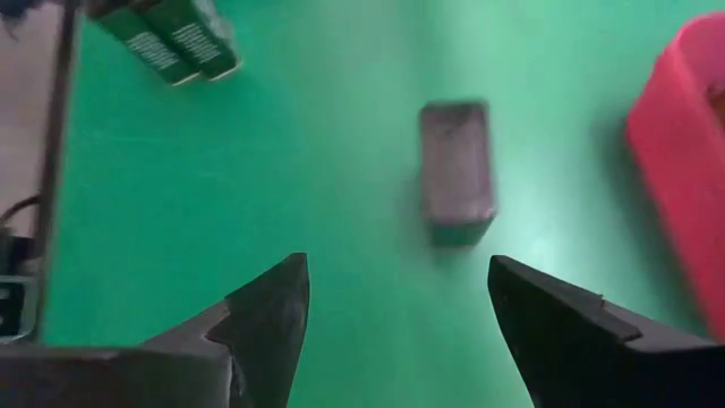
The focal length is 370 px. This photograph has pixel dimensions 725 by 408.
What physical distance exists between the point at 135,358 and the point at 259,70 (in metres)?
0.297

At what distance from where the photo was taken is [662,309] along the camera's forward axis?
0.667 ft

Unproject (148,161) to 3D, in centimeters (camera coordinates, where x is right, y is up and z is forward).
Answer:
(-17.8, 3.6, 29.8)

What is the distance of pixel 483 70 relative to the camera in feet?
0.859

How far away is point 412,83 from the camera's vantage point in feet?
0.886

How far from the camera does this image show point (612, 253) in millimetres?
216

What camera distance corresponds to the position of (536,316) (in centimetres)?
8.1

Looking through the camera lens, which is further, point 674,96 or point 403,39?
point 403,39

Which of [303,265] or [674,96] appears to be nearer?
[303,265]

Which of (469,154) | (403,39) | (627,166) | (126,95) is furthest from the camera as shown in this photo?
(126,95)

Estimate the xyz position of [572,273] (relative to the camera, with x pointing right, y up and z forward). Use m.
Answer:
(0.122, -0.040, 0.217)

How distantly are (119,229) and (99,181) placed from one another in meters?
0.050

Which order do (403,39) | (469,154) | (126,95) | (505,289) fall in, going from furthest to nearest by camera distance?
(126,95)
(403,39)
(469,154)
(505,289)

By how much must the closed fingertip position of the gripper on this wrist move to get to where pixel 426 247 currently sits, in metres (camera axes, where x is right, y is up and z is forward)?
(0.028, -0.009, 0.129)

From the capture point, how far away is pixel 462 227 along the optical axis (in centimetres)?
16.6

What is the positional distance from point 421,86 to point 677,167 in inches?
6.28

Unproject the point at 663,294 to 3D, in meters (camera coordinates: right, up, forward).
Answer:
(0.167, -0.050, 0.205)

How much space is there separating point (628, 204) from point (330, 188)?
18.9 cm

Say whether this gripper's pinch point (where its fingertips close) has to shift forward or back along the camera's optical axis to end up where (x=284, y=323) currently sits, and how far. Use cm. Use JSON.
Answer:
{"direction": "back", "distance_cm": 2.6}

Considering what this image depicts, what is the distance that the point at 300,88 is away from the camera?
0.944 feet

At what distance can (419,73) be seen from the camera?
271mm

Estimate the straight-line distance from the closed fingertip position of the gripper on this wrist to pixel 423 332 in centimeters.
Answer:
13.2

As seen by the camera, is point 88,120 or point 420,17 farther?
point 88,120

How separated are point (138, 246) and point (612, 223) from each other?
328mm

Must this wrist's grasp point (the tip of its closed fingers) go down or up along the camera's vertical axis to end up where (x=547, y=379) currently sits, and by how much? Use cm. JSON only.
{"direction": "down", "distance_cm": 1.9}

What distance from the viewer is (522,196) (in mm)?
234

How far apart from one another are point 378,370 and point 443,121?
152mm
